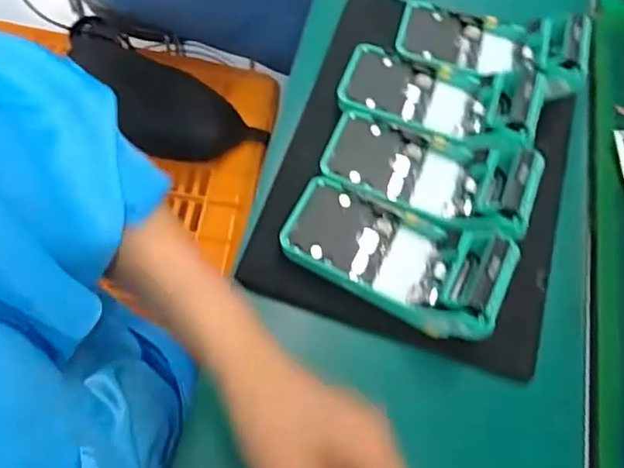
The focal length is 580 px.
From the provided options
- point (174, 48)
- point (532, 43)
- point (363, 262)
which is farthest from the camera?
point (174, 48)

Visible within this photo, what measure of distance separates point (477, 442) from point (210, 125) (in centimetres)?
56.2

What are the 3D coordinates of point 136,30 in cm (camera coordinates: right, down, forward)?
(-28.2, -32.7, 93.6)

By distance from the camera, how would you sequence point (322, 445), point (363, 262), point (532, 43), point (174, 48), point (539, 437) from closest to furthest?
1. point (322, 445)
2. point (363, 262)
3. point (532, 43)
4. point (539, 437)
5. point (174, 48)

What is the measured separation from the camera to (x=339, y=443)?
12.16 inches

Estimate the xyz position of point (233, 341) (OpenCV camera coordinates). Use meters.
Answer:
(-0.045, 0.062, 0.335)

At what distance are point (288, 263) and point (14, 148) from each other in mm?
237

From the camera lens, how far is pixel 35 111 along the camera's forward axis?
314 millimetres

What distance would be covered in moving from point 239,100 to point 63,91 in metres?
0.606

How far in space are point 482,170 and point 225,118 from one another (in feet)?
1.481

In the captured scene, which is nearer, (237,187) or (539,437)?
(539,437)

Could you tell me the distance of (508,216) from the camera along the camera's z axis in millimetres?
443

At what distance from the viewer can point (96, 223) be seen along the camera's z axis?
0.323 meters

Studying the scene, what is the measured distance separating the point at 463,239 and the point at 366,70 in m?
0.195

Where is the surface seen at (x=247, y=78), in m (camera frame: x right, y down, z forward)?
(-0.103, -0.248, 0.927)

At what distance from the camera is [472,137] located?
19.77 inches

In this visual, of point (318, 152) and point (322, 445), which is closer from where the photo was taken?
point (322, 445)

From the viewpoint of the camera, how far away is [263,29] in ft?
2.653

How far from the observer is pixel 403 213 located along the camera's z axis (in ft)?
1.558

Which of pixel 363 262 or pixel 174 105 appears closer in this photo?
pixel 363 262

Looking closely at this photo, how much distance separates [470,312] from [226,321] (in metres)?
0.177

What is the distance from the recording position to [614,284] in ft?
1.642

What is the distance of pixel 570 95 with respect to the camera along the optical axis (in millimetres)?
535
